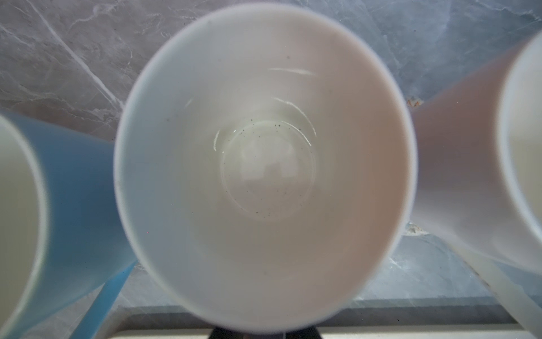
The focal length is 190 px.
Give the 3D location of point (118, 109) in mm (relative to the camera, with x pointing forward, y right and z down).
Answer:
(183, -140, -51)

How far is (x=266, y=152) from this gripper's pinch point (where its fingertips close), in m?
0.070

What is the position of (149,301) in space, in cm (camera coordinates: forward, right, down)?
(16.2, -9.8, 10.8)

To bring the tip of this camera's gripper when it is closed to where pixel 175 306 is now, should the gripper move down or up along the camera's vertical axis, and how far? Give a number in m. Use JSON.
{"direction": "down", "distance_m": 0.060}

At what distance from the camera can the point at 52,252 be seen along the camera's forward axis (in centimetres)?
6.0

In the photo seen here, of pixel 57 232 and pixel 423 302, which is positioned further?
pixel 423 302

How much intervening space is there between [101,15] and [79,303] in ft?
0.850

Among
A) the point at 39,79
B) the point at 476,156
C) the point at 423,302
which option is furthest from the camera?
the point at 39,79

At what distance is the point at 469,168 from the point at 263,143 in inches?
3.85

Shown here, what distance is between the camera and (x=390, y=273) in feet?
0.497

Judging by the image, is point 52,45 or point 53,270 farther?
point 52,45

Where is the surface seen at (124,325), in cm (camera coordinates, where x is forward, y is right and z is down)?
(16.2, -11.9, 12.7)

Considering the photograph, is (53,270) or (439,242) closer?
(53,270)

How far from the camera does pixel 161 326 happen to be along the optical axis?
0.521 ft

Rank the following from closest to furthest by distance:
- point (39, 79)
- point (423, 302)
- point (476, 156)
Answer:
point (476, 156) < point (423, 302) < point (39, 79)

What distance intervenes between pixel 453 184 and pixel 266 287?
0.257 feet

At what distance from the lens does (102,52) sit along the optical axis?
19.1 centimetres

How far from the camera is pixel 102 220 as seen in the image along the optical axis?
7.7cm

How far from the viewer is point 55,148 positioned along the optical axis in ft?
0.222

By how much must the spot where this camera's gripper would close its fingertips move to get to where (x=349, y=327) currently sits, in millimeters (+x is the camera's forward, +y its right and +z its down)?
(51, 66, 65)

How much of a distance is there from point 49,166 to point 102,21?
21.3 cm

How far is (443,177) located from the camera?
2.97 inches

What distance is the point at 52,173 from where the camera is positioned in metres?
0.063

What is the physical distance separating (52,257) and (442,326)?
0.232 m

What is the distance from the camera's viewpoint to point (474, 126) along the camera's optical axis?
6.1 centimetres

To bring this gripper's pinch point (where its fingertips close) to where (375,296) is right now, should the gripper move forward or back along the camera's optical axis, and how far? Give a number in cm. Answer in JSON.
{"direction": "forward", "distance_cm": 5.6}

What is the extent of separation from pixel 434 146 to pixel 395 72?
0.401ft
